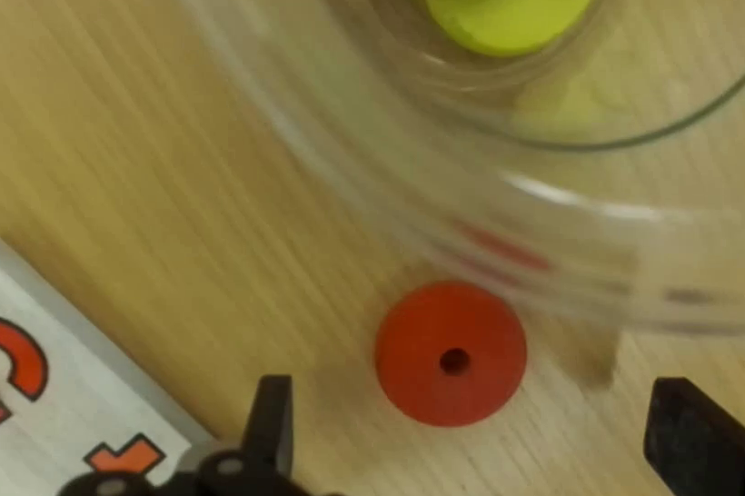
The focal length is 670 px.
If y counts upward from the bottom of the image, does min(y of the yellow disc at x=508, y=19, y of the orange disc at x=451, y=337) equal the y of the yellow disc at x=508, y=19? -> No.
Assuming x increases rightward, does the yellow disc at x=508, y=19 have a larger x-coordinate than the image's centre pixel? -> Yes.
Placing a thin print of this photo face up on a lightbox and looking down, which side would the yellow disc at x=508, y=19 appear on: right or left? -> Right.
